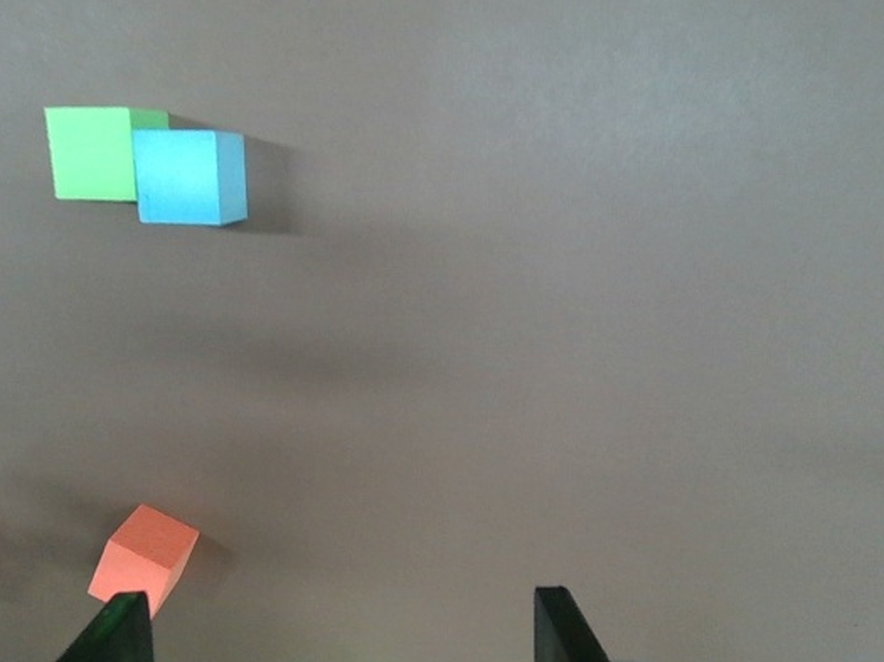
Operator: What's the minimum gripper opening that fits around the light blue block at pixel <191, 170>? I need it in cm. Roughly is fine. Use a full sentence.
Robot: To fit around the light blue block at pixel <191, 170>, the fingers should spread 7 centimeters.
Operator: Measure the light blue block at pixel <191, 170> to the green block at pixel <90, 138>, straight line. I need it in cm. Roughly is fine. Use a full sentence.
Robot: The light blue block at pixel <191, 170> and the green block at pixel <90, 138> are 7 centimeters apart.
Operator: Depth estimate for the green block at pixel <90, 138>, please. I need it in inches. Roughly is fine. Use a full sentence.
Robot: The distance from the camera to the green block at pixel <90, 138> is 17 inches.
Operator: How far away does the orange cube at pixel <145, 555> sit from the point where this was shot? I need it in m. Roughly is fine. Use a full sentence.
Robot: Along the camera's viewing axis, the orange cube at pixel <145, 555> is 0.54 meters out.
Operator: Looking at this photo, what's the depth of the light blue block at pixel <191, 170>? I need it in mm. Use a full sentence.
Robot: The z-distance from the camera to the light blue block at pixel <191, 170> is 432 millimeters.
